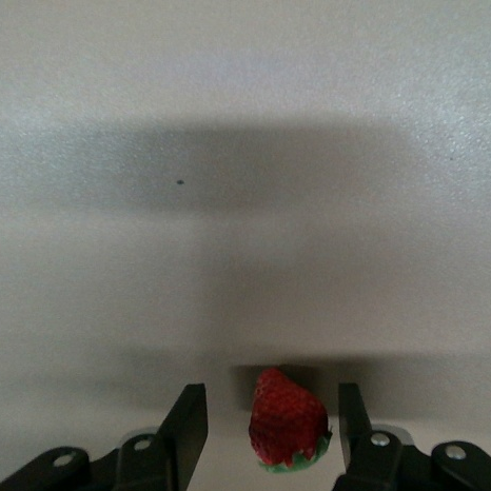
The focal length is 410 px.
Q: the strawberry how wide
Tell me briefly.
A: About 2.9 cm across.
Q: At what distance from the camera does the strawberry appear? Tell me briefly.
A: The depth is 14.7 cm.
